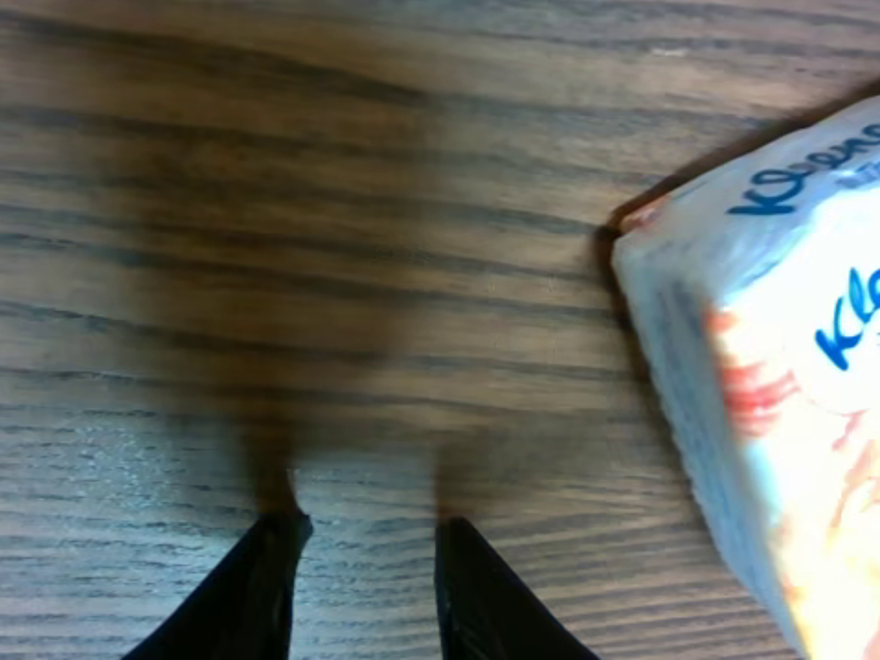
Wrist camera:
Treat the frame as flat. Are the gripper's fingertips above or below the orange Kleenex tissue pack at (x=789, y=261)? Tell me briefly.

The gripper's fingertips appear below the orange Kleenex tissue pack at (x=789, y=261) in the frame.

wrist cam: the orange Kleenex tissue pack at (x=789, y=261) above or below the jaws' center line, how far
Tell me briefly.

0.052 meters up in the wrist view.

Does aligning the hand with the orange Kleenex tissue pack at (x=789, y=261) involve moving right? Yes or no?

Yes.

